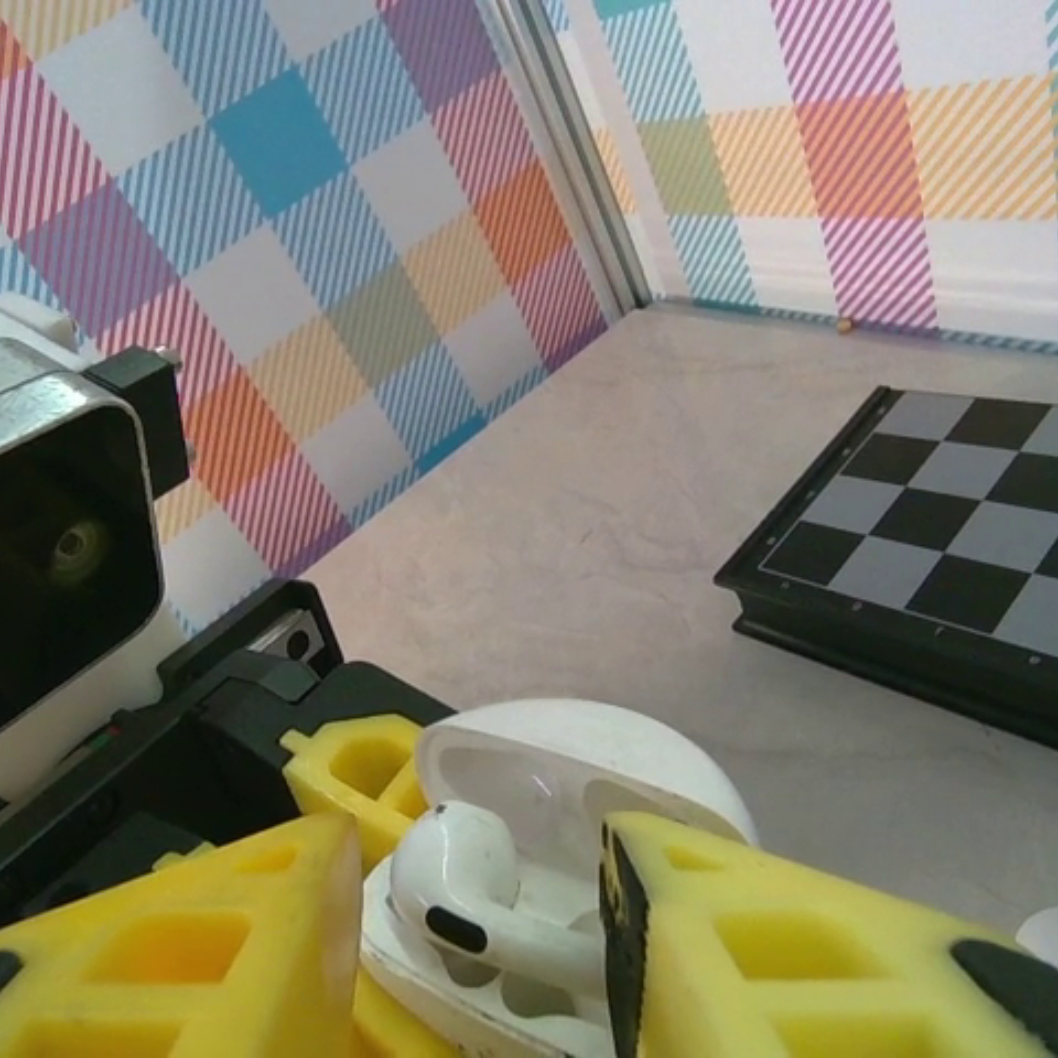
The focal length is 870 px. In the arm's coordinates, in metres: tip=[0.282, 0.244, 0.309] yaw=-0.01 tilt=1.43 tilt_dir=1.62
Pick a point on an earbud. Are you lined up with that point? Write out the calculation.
Earbud: at (468, 871)
Where the gripper would land, going straight down: (505, 893)
Gap right in the picture ≈ -0.004 m
Gap up in the picture ≈ 0.003 m
Picture right, in the arm's axes = (cos(yaw), sin(yaw)) = (cos(-0.01), sin(-0.01)) = (1.000, -0.010)
Picture up, in the arm's axes = (-sin(yaw), cos(yaw)) = (0.010, 1.000)
Move = gap right × picture right + gap up × picture up = -0.004 × (1.000, -0.010) + 0.003 × (0.010, 1.000) = (-0.004, 0.003) m
Goal = tip + move = (0.282, 0.244) + (-0.004, 0.003) = (0.278, 0.247) m
Distance to move = √((-0.004)² + 0.003²) = 0.005 m
Lined up (within 0.02 m)? 0.005 < 0.02, so yes
